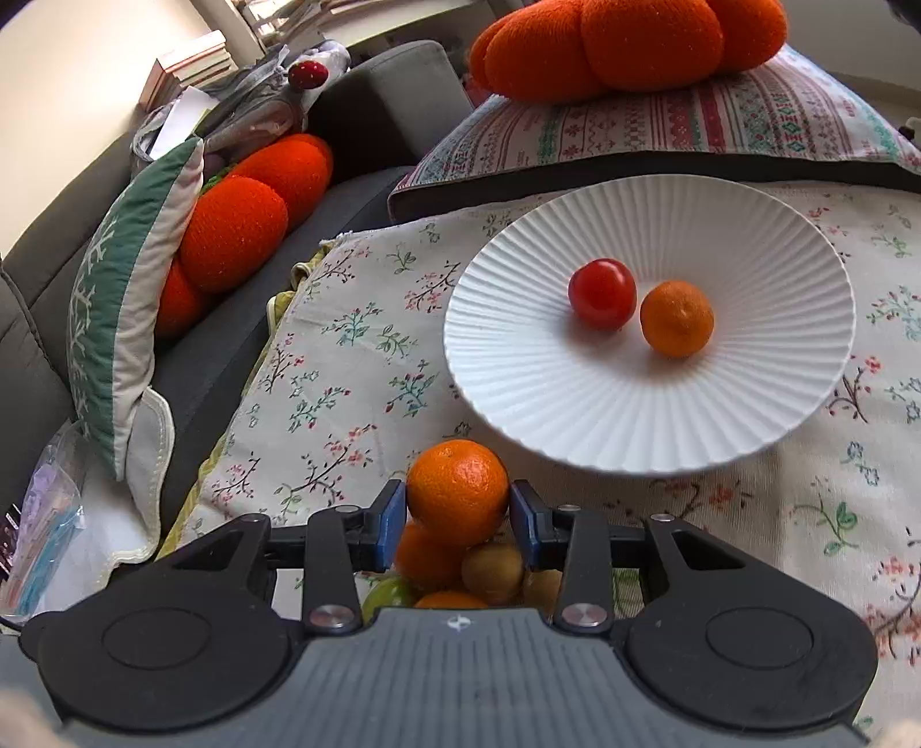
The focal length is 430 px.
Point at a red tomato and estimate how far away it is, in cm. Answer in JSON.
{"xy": [602, 293], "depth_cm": 20.9}
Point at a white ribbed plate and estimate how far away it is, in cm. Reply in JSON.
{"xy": [575, 415], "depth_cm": 17.5}
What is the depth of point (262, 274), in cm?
45.4
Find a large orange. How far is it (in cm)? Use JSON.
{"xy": [457, 489], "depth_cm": 13.1}
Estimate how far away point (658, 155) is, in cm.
27.2
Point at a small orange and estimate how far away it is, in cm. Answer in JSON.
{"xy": [677, 318], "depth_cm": 17.8}
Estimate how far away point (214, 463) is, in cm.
32.9
